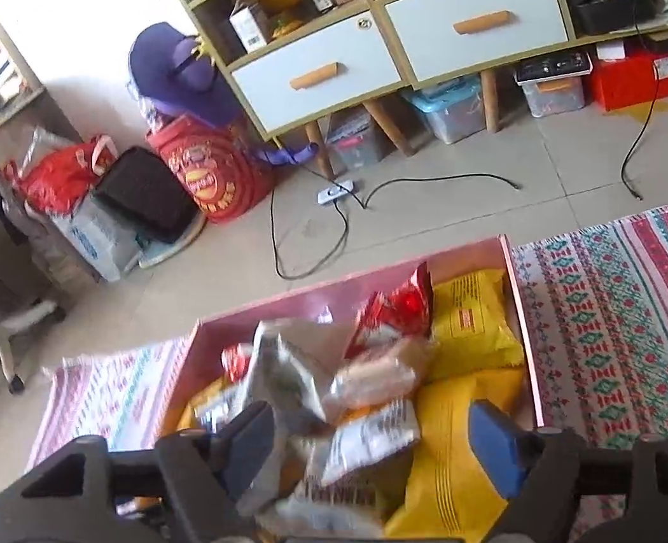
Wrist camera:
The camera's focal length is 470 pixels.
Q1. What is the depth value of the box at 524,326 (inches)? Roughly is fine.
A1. 9 inches

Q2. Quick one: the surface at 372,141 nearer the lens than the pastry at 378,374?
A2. no

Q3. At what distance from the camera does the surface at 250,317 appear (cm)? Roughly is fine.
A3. 37 centimetres

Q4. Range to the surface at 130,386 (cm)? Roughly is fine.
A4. 44 centimetres

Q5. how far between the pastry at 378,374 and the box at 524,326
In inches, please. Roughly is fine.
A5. 3 inches

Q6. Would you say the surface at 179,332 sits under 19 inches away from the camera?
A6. no

